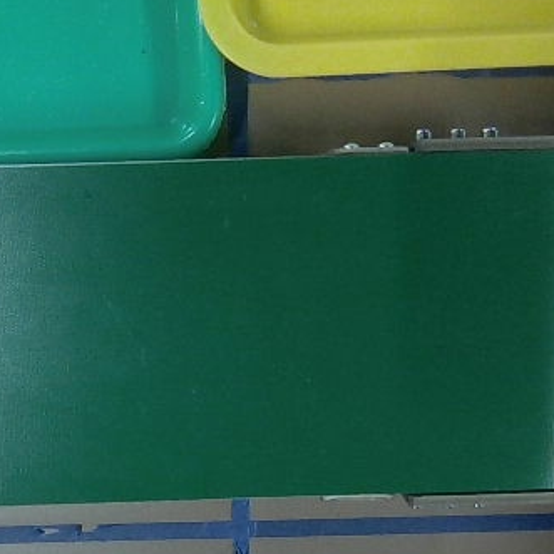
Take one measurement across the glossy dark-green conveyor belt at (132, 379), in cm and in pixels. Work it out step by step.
True size ~ 14.6 cm
Edge pixels: (126, 164), (136, 499)
Size in pixels = sqrt((136 - 126)**2 + (499 - 164)**2) = 335 px
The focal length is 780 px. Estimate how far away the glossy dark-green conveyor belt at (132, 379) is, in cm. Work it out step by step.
Depth = focal length * true size / size in pixels = 780 * 14.6 / 335 = 34.0 cm
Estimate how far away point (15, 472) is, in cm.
35.0
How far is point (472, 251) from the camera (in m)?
0.332
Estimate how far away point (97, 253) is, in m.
0.332
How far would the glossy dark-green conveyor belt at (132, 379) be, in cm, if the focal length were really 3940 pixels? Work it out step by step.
Depth = focal length * true size / size in pixels = 3940 * 14.6 / 335 = 171.7 cm
